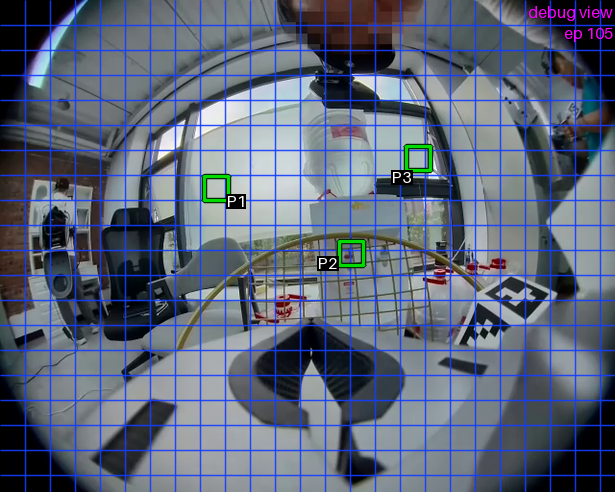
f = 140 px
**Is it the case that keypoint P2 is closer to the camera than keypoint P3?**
Yes

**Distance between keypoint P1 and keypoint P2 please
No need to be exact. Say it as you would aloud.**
One hundred thirty-eight centimetres

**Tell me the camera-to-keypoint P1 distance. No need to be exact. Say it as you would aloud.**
One hundred nineteen centimetres

